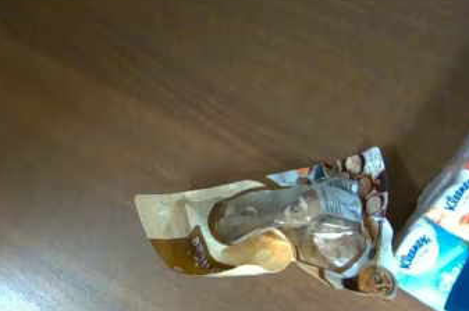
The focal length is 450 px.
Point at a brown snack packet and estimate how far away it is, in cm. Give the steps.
Location: (247, 227)
Edges: (168, 265), (388, 221)
Size in the image = sqrt((388 - 168)^2 + (265 - 221)^2) = 224 px
True size ≈ 18.1 cm
Distance = focal length * true size / size in the image = 450 * 18.1 / 224 = 36.4 cm
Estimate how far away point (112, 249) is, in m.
0.452
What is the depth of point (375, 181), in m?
0.389
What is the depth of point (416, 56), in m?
0.411
